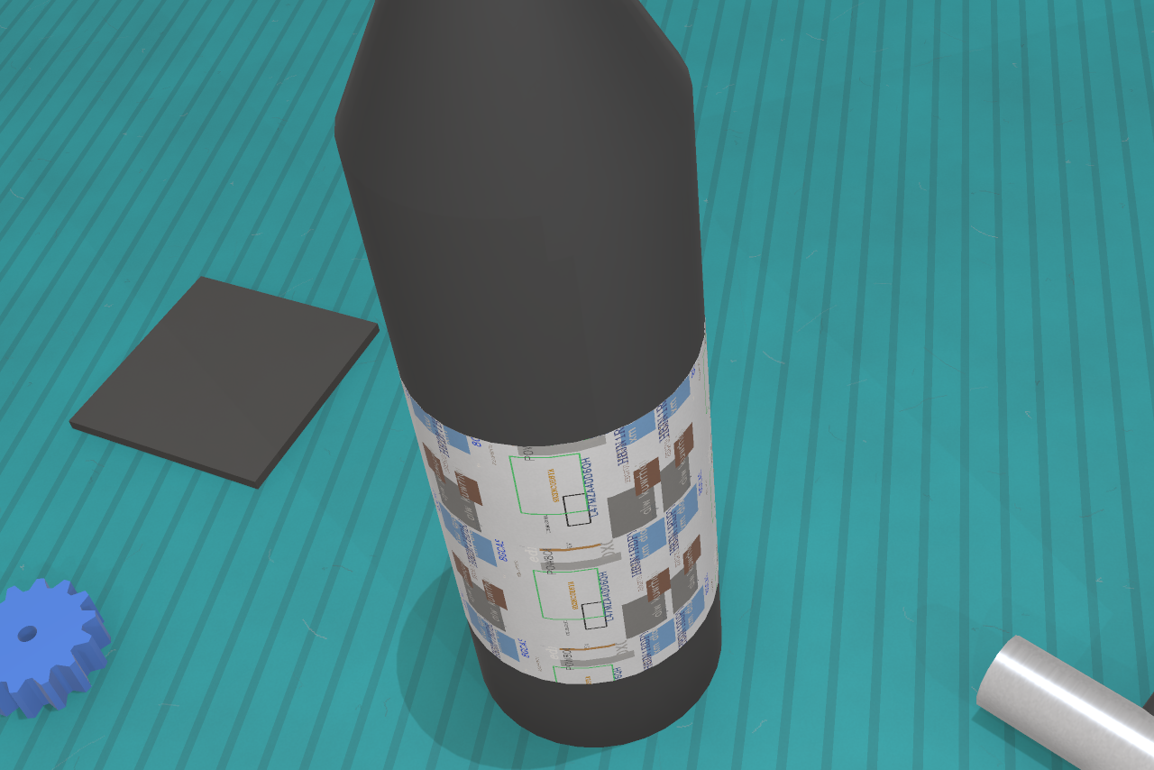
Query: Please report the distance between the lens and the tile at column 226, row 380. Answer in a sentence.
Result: The camera sees the tile at column 226, row 380 at a depth of 62.3 centimetres.
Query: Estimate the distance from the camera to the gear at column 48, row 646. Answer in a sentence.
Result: The distance from the camera to the gear at column 48, row 646 is 51.8 centimetres.
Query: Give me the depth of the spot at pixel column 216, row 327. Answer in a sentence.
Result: From the lens, the spot at pixel column 216, row 327 is about 64.7 centimetres away.
